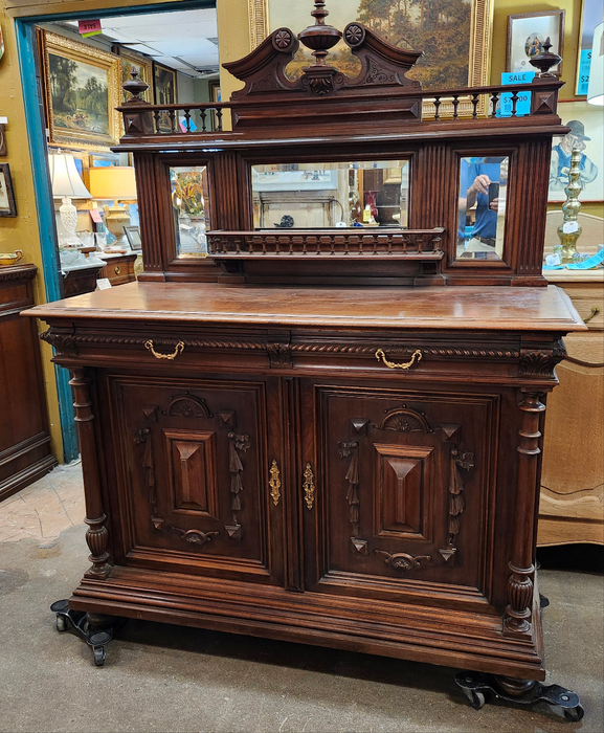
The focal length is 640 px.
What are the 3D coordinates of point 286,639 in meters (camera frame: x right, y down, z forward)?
(-0.05, 0.85, 2.00)

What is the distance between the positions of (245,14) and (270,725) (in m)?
2.65

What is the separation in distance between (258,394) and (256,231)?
0.69 meters

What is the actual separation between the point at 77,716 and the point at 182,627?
0.48 m

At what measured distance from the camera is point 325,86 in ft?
7.25

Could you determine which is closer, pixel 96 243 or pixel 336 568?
pixel 336 568

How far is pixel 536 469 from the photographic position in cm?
178

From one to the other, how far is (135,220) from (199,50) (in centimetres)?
173

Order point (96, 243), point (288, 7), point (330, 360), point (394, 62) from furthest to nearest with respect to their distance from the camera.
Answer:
1. point (96, 243)
2. point (288, 7)
3. point (394, 62)
4. point (330, 360)

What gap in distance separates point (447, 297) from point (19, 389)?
7.77 ft

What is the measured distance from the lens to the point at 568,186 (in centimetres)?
246

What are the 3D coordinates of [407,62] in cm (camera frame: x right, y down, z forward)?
(35, -101, 214)

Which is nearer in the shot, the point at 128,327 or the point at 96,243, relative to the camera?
the point at 128,327

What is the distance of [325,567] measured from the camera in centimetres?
202

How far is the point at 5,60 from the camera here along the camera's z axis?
3146mm

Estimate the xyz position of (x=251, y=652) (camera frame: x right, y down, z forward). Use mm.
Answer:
(-167, 953, 2133)

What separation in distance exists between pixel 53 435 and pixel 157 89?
4316 millimetres

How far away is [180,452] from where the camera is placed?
207 centimetres

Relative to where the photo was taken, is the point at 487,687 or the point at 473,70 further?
the point at 473,70

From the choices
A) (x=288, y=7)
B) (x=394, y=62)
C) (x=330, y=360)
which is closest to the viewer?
(x=330, y=360)

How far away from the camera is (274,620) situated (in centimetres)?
201

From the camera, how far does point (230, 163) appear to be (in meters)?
2.35

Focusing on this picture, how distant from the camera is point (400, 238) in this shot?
2.21m
